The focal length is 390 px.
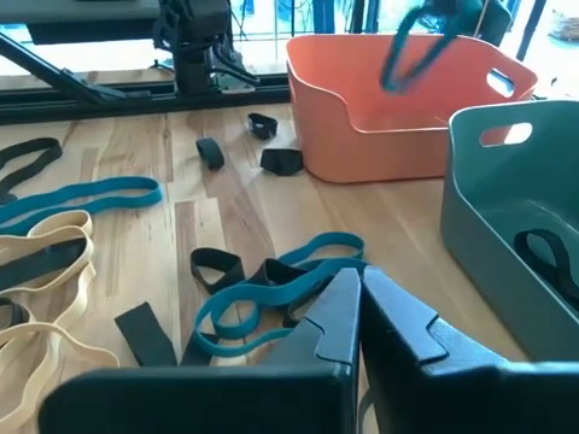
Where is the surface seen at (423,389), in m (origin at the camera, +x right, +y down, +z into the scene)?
(0.019, 0.025, 0.055)

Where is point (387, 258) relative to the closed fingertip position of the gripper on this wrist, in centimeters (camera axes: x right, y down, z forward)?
(7.3, 2.0, 25.4)

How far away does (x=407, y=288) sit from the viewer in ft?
1.094

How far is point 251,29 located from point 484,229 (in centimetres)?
358.6

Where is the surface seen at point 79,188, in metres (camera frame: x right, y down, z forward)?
(-0.217, -0.029, 0.426)

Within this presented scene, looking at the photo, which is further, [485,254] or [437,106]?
[437,106]

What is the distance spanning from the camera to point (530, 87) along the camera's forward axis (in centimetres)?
40.6

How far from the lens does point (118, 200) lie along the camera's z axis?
1.353ft

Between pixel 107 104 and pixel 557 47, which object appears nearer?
pixel 107 104

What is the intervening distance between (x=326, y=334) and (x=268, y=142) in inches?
18.62

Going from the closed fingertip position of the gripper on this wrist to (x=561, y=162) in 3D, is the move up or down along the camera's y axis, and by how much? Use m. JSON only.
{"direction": "up", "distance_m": 0.076}

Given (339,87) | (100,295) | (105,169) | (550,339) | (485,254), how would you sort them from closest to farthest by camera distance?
1. (550,339)
2. (485,254)
3. (100,295)
4. (105,169)
5. (339,87)

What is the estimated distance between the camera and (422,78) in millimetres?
546

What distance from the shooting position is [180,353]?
0.950 ft

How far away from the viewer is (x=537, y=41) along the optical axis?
3798mm

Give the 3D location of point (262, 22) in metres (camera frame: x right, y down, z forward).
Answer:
(-0.227, -1.692, 3.421)

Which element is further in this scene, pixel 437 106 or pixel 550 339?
pixel 437 106

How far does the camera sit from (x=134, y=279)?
34.5 cm

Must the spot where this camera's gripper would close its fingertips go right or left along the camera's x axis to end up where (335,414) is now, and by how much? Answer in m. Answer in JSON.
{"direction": "left", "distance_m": 0.016}

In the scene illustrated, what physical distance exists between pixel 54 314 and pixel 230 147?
0.276m

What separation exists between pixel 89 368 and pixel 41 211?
17.8 cm

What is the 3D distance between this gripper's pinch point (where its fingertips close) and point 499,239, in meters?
0.212

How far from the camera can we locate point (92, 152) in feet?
1.642

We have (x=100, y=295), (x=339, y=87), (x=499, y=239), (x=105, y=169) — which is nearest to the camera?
(x=499, y=239)

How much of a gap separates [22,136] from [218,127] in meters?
0.245

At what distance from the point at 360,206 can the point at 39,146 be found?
0.395m

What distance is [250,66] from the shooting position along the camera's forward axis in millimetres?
699
